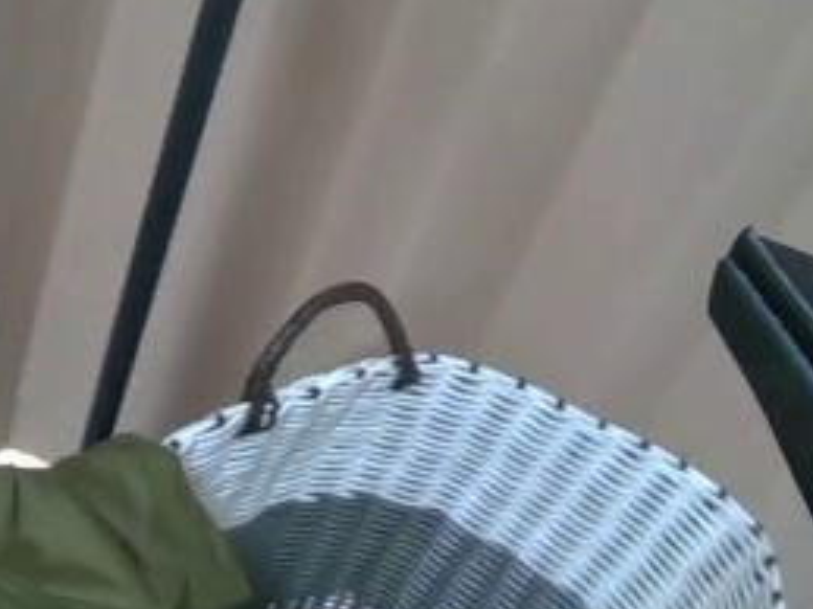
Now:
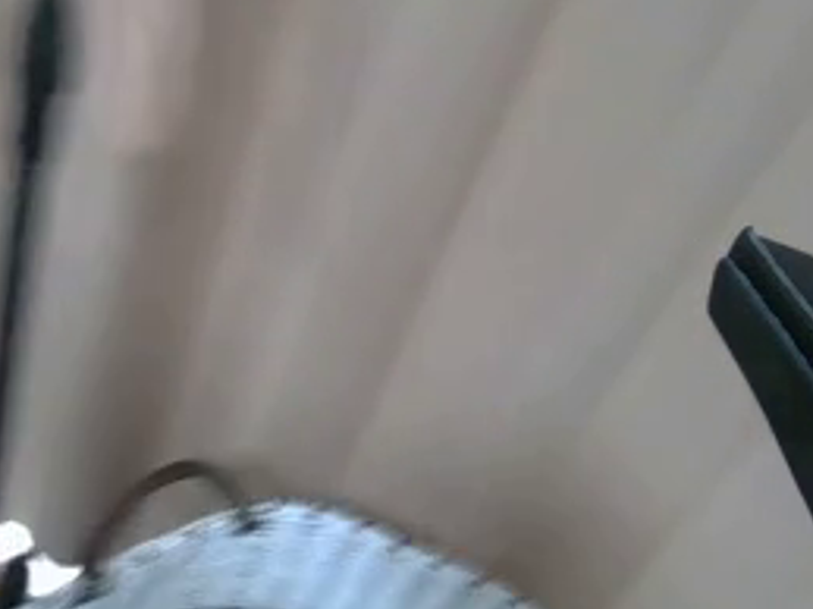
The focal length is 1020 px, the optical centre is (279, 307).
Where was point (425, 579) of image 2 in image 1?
[585, 442]
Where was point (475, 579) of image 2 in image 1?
[639, 440]
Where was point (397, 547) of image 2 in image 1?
[559, 405]
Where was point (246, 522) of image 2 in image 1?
[403, 372]
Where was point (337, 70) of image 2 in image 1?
out of view
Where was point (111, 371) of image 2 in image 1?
[227, 255]
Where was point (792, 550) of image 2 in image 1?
out of view
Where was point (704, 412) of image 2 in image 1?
out of view
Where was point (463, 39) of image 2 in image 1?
out of view
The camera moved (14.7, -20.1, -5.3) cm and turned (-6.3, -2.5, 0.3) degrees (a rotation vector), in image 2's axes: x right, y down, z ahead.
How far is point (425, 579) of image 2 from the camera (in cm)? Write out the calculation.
Match in image 1: (585, 442)
Lens distortion: small
Without the rotation = (585, 442) rotated by (6.3, 2.5, -0.3) degrees = (632, 328)
Parallax in y = 328 - 579 = -251 px
Pixels from centre = 328 - 307 = 21 px
Depth = (focal length * move down - pixels from centre * move ahead) / parallax = (1020 * (-20.1) - 21 * (-5.3)) / (-251) = (-20502 - (-111.3)) / (-251) = -20390.7 / (-251) = 81.2 cm
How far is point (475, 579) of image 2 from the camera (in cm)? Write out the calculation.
Match in image 1: (639, 440)
Lens distortion: small
Without the rotation = (639, 440) rotated by (6.3, 2.5, -0.3) degrees = (687, 326)
Parallax in y = 326 - 579 = -253 px
Pixels from centre = 326 - 307 = 19 px
Depth = (focal length * move down - pixels from centre * move ahead) / parallax = (1020 * (-20.1) - 19 * (-5.3)) / (-253) = (-20502 - (-100.7)) / (-253) = -20401.3 / (-253) = 80.6 cm
